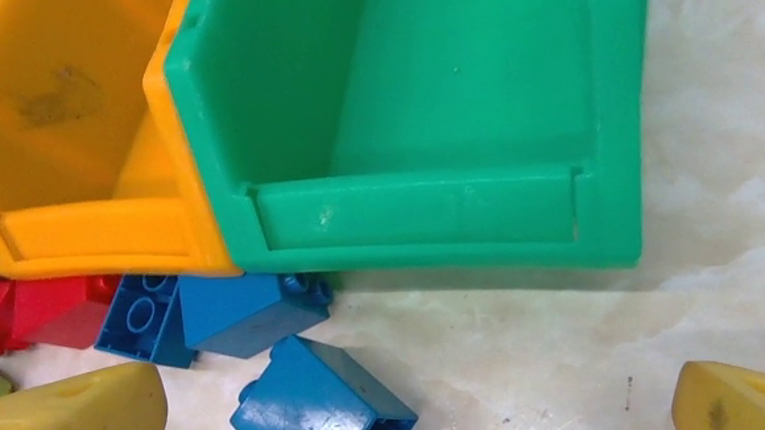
If this photo were printed on thin paper, held up to a light and viewed from the back, on which side would the blue brick at (x=234, y=315) be: left or right?
Options: left | right
right
To set a cup down right next to the yellow bin at (x=98, y=190), which side of the image should it go on, right or left?
Options: left | right
left
In a left-right flipped copy of this image, is the gripper to the right or left of the blue brick at (x=234, y=315)?
Options: right | left
left
If pixel rows were numbered from the bottom of the photo upward, which of the blue brick at (x=234, y=315) or the blue lego at (x=325, y=425) would sit on a higher-numbered row?
Options: the blue lego | the blue brick
the blue brick
